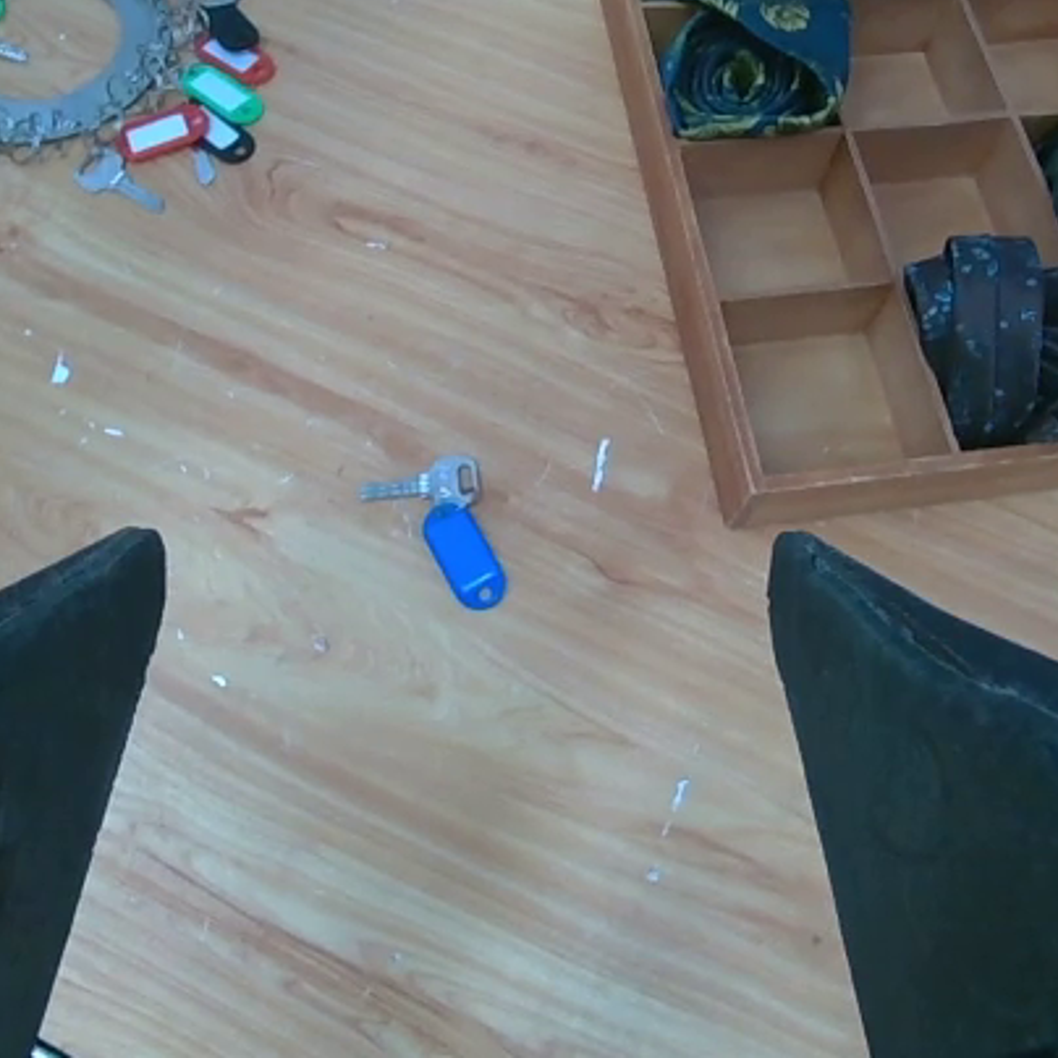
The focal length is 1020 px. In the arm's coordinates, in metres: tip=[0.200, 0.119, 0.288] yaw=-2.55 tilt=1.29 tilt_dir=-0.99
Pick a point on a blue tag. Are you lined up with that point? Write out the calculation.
Blue tag: pixel (456, 546)
Going straight down, the gripper lands at: (461, 764)
Offset right in the picture ≈ -0.004 m
Offset up in the picture ≈ 0.088 m
Picture right, in the arm's axes = (cos(yaw), sin(yaw)) = (cos(-2.55), sin(-2.55)) = (-0.830, -0.558)
Picture up, in the arm's axes = (-sin(yaw), cos(yaw)) = (0.558, -0.830)
Move = offset right × picture right + offset up × picture up = -0.004 × (-0.830, -0.558) + 0.088 × (0.558, -0.830) = (0.052, -0.071) m
Goal = tip + move = (0.200, 0.119) + (0.052, -0.071) = (0.252, 0.048) m
Distance to move = √(0.052² + (-0.071)²) = 0.088 m
Lined up (within 0.02 m)? 0.088 ≥ 0.02, so no
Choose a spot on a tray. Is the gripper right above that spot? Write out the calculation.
Tray: pixel (789, 234)
Going straight down, the gripper lands at: (461, 764)
Offset right in the picture ≈ 0.158 m
Offset up in the picture ≈ 0.252 m
Picture right, in the arm's axes = (cos(yaw), sin(yaw)) = (cos(-2.55), sin(-2.55)) = (-0.830, -0.558)
Picture up, in the arm's axes = (-sin(yaw), cos(yaw)) = (0.558, -0.830)
Move = offset right × picture right + offset up × picture up = 0.158 × (-0.830, -0.558) + 0.252 × (0.558, -0.830) = (0.009, -0.297) m
Goal = tip + move = (0.200, 0.119) + (0.009, -0.297) = (0.209, -0.178) m
Distance to move = √(0.009² + (-0.297)²) = 0.297 m
Lined up (within 0.02 m)? 0.297 ≥ 0.02, so no
